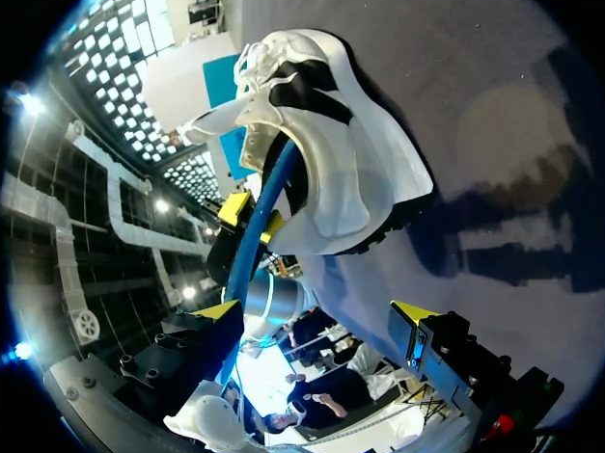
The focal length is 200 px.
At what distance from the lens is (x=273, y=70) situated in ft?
0.496

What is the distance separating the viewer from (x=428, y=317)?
7.5cm

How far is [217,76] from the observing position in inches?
16.82

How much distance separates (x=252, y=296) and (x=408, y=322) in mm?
318

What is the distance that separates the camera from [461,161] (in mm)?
95

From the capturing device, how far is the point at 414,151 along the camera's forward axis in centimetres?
12.1

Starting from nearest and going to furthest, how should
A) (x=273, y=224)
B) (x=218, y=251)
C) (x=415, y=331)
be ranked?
(x=415, y=331), (x=273, y=224), (x=218, y=251)

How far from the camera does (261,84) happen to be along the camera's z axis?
0.151m

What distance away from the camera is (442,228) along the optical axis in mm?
132

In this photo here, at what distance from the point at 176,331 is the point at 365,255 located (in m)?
0.262

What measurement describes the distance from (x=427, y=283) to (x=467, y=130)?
0.482 ft

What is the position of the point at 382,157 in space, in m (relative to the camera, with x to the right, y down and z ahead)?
(0.054, -0.047, 0.125)

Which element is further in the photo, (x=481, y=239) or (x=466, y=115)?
(x=481, y=239)

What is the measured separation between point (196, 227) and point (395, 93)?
811.7 centimetres

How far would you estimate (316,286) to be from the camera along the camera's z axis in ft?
2.552

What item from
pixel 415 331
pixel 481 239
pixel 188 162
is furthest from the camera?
pixel 188 162

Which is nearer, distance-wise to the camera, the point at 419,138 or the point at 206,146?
the point at 419,138

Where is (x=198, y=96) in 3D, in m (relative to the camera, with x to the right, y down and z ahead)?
(-2.849, -3.454, 4.090)

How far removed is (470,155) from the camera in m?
0.086

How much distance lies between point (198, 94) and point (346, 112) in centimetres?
588.4

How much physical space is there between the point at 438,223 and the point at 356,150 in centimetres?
8.6

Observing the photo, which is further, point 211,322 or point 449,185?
point 449,185

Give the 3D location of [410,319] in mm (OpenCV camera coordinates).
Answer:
(51, 45, 80)
